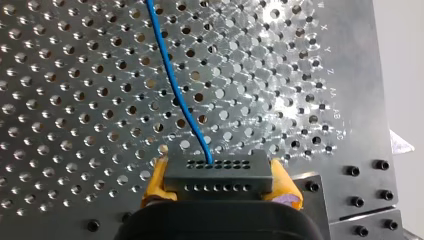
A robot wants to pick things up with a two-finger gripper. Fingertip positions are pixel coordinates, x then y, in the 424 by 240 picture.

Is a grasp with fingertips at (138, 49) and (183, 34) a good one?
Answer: Yes

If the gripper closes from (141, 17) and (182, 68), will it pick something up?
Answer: No

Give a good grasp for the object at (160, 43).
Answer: [[134, 50], [187, 36]]

